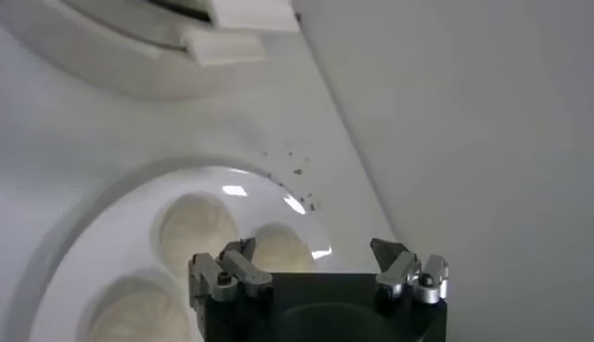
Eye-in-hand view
Q: How much distance separates the camera from pixel (x=117, y=162)? I need it in centimetres.
A: 30.3
Q: Pixel (x=440, y=177) is less than 20 cm from camera, true?
A: No.
Q: Which one is closer to the lens, pixel (x=397, y=88) or pixel (x=80, y=82), in this image?
A: pixel (x=80, y=82)
Q: In three-dimensional space, how far apart are pixel (x=397, y=88) and pixel (x=228, y=192)? I need it in centimetres.
A: 32.3
Q: Pixel (x=228, y=192) closer than 10 cm to the lens?
A: No.
